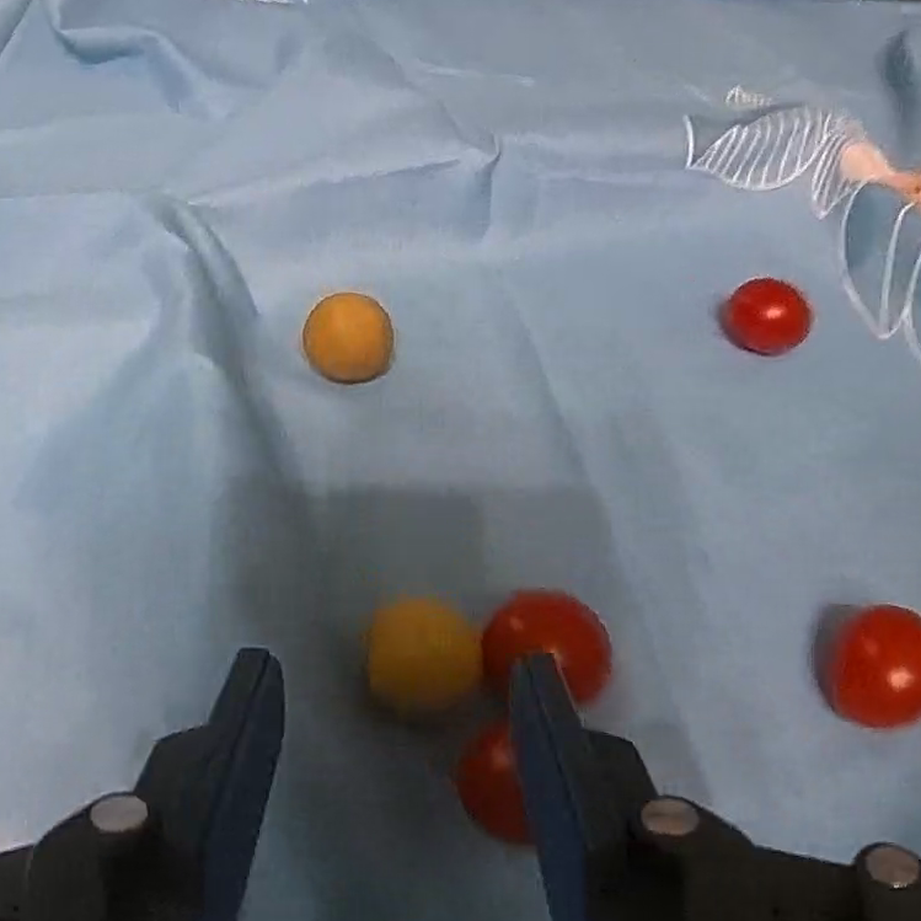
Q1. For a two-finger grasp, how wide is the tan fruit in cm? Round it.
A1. Best guess: 3 cm.

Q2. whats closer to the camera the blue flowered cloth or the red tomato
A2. I'd say the blue flowered cloth.

